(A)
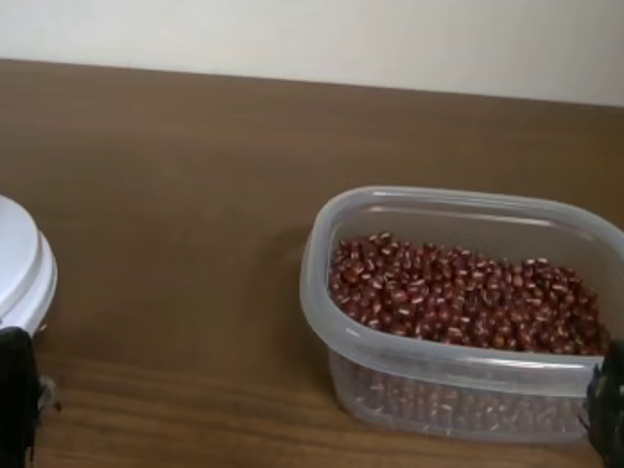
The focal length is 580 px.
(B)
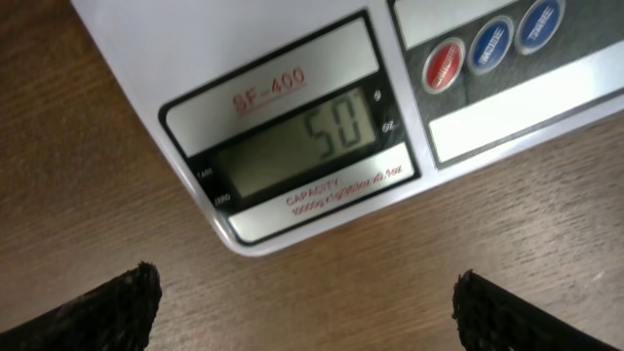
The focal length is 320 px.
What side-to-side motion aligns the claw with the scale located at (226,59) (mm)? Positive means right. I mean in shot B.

-24

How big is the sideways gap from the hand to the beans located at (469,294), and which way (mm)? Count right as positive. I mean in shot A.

70

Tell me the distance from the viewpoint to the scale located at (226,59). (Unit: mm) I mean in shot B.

89

